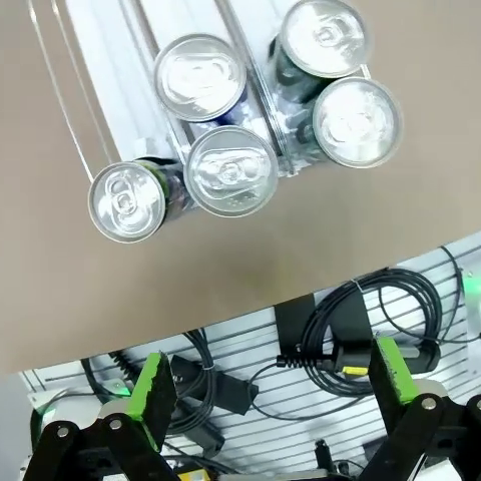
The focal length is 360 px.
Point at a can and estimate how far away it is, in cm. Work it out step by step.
Position in the image: (231, 164)
Opposite edges: (184, 171), (278, 171)
Size in the image = 278 - 184 = 94 px
True size: about 5.1 cm
Depth = focal length * true size / size in the image = 360 * 5.1 / 94 = 19.5 cm
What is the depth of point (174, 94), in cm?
18.5
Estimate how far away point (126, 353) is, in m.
0.56
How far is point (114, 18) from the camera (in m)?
0.29
